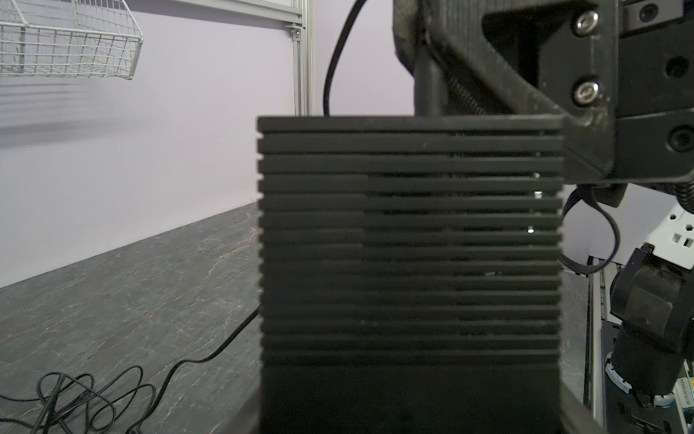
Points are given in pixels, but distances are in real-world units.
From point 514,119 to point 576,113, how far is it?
0.06 m

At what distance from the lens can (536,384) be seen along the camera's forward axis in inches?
2.61

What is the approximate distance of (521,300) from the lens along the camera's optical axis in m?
0.07

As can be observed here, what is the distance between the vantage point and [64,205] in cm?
61.0

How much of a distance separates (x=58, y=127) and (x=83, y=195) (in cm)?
9.9

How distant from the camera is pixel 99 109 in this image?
0.62 meters

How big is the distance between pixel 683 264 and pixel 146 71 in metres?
0.80

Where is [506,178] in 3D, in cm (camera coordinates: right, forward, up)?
(3.2, 6.4, 0.7)

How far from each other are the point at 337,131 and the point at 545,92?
0.269ft

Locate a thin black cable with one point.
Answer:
(337, 50)

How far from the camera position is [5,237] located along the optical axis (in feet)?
1.86

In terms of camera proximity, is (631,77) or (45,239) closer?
(631,77)

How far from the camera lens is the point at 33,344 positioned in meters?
0.45

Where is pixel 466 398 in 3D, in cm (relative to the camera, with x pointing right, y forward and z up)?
(2.4, 6.8, -3.4)

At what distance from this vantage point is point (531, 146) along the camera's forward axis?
0.06 m

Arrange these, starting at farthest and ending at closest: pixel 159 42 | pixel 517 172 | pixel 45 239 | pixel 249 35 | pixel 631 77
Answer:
pixel 249 35 > pixel 159 42 > pixel 45 239 > pixel 631 77 > pixel 517 172

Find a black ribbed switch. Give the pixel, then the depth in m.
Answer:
(410, 243), 0.068 m

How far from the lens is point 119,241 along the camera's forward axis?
678mm

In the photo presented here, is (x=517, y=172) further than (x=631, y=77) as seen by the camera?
No
